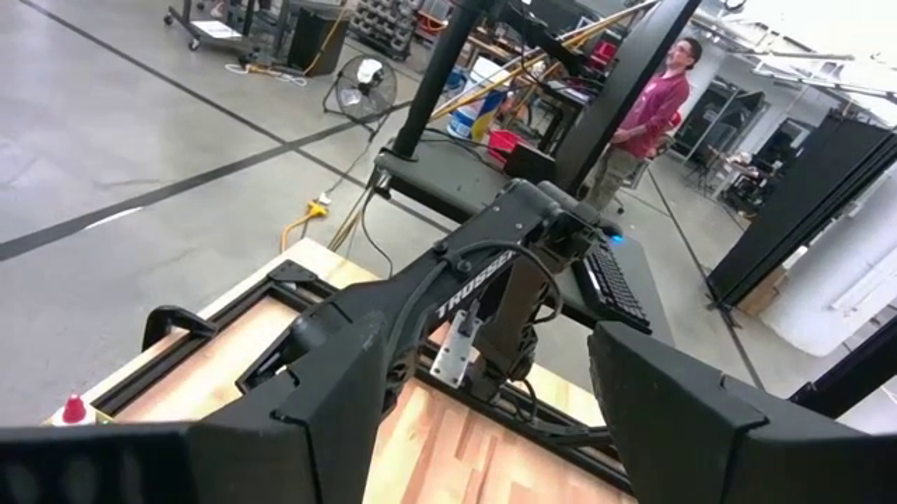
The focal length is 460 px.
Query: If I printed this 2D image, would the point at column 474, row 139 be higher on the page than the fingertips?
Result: yes
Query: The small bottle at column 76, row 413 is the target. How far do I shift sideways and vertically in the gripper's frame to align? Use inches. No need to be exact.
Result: left by 13 inches and down by 8 inches
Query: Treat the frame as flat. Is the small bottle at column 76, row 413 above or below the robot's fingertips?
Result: below
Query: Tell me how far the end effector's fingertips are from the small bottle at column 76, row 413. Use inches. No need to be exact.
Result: approximately 17 inches
